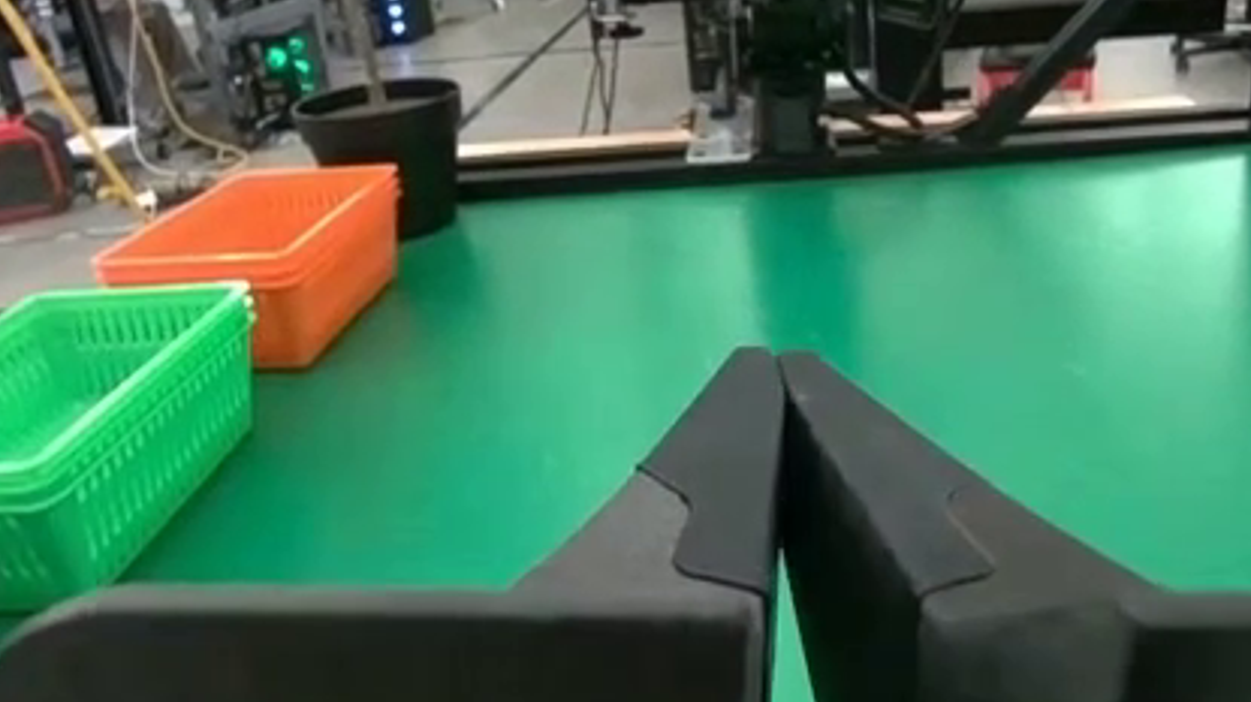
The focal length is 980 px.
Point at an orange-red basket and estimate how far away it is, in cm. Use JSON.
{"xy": [302, 239], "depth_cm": 51.6}
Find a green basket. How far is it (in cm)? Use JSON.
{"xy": [43, 384], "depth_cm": 46.5}
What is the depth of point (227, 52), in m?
3.992
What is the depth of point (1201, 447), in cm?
39.8
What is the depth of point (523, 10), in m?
4.505
